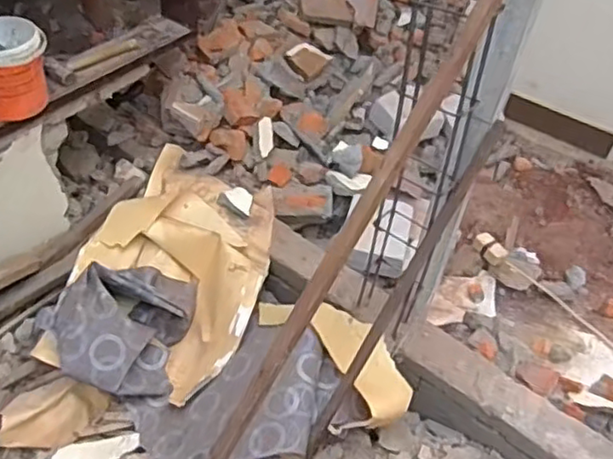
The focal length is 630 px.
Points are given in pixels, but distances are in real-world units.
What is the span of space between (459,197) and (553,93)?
52.09 inches

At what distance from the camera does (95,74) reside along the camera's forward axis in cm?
174.3

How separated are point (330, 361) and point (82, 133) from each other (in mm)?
1220

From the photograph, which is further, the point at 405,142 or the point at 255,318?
the point at 255,318

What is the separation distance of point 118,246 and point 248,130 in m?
0.580

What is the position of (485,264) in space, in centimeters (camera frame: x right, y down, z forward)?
(57.7, 11.2, 208.8)

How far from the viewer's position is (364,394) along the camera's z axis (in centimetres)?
158.9

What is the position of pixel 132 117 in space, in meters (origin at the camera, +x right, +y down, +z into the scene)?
(-0.627, -0.402, 2.242)

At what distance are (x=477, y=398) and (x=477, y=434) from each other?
123mm

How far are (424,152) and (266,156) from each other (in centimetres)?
64.0

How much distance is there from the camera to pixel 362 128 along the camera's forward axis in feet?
7.692

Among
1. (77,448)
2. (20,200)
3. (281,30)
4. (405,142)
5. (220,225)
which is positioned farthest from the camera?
(281,30)

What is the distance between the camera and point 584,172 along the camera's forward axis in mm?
2529

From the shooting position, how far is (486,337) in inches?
73.17

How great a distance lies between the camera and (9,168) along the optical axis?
162.9 centimetres

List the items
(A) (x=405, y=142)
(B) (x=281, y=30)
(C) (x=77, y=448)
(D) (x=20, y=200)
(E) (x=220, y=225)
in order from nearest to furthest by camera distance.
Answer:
(A) (x=405, y=142) < (C) (x=77, y=448) < (D) (x=20, y=200) < (E) (x=220, y=225) < (B) (x=281, y=30)

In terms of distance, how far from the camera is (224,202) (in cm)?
202.9

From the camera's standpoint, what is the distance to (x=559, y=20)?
2.301 metres

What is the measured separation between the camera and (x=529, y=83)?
249.5cm

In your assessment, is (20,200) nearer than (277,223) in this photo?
Yes

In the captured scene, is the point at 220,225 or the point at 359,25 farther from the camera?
the point at 359,25

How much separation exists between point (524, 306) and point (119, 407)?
1241 millimetres

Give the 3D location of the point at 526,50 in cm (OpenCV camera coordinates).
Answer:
(83.6, -68.1, 243.8)
